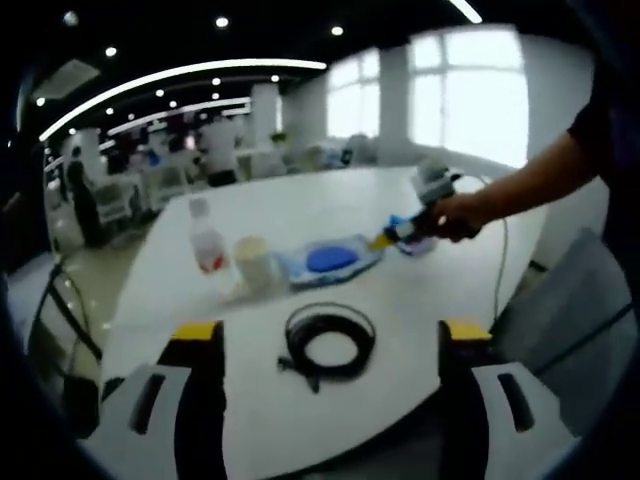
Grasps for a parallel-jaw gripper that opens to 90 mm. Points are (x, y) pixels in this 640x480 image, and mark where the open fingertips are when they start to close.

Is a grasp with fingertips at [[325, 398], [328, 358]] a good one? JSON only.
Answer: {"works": true}

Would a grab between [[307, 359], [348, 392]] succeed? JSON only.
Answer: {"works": false, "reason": "finger_hits_object"}

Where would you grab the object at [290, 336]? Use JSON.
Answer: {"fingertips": [[332, 360], [333, 385]]}

